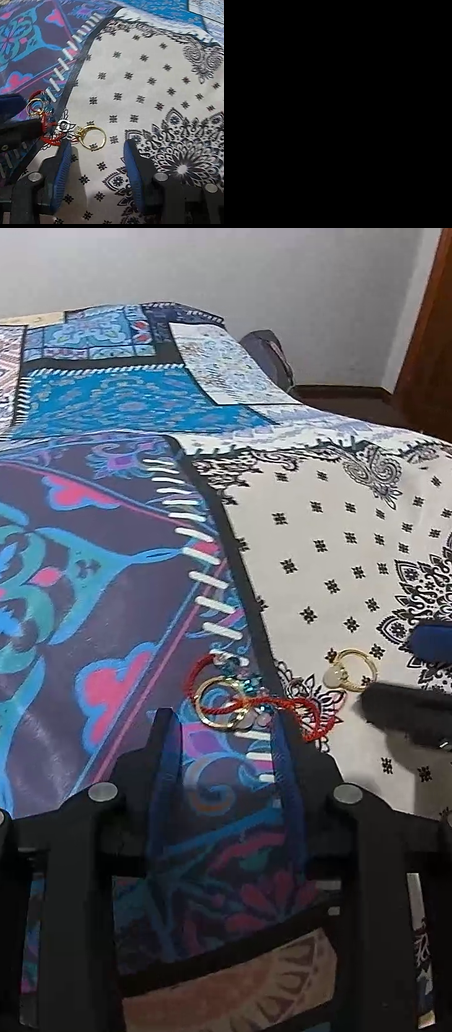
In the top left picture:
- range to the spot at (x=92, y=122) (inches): 5.4
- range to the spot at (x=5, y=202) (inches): 2.3
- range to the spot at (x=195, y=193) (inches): 2.7
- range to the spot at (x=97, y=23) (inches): 6.5
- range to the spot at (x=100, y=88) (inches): 5.6
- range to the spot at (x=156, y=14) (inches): 10.3
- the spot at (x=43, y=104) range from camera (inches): 5.5
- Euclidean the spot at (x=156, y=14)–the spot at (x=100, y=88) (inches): 8.3
